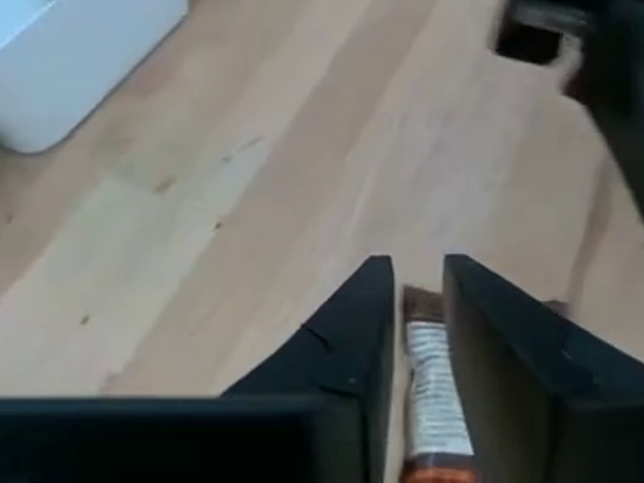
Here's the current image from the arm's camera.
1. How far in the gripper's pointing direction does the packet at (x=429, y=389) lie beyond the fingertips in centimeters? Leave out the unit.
9.8
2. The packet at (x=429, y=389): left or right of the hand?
right
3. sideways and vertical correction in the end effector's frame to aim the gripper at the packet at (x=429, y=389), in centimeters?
right by 1.9, then down by 11.3
